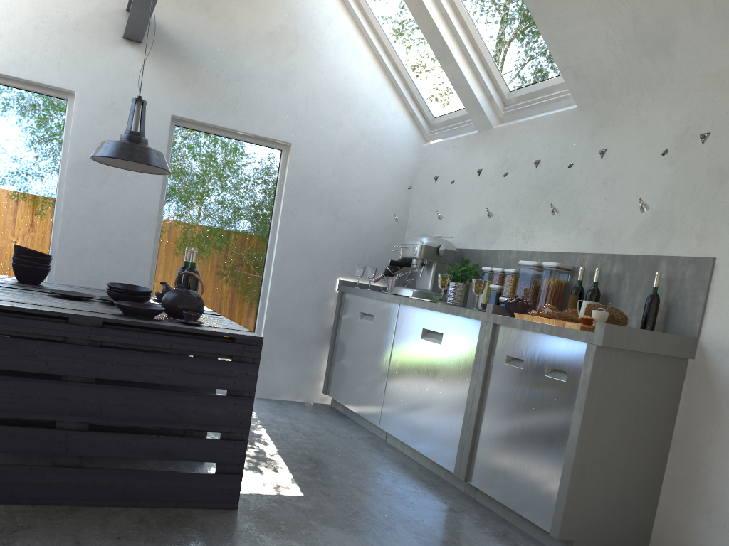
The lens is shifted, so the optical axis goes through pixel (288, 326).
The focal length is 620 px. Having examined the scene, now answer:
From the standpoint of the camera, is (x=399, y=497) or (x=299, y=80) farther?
(x=299, y=80)

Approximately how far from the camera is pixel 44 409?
8.14 feet

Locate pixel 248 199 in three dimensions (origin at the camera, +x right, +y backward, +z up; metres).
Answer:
(-0.31, -5.08, 1.03)

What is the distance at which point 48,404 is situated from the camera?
249 centimetres

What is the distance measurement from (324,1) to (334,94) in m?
0.71

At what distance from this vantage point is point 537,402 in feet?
9.99

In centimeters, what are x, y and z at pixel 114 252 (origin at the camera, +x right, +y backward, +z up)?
(-130, -473, 56)

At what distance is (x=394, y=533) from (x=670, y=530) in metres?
1.30

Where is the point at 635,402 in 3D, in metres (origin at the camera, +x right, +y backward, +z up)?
(1.58, -2.84, -0.35)

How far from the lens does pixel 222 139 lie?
195 inches

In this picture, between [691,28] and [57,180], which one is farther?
[57,180]

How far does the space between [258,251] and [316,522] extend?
2824mm

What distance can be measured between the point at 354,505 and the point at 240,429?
771mm

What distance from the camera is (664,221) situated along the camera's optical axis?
3.12m

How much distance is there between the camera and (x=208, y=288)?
200 inches

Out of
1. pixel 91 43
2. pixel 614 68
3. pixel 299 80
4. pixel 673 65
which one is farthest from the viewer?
pixel 299 80

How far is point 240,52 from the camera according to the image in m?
4.83

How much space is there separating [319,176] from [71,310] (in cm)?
307

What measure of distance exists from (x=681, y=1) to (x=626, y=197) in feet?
3.08

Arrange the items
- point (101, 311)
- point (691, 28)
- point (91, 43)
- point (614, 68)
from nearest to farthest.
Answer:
point (101, 311) < point (691, 28) < point (614, 68) < point (91, 43)

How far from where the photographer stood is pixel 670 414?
9.60 ft

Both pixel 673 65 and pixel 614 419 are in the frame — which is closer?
pixel 614 419

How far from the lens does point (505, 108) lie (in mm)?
4427
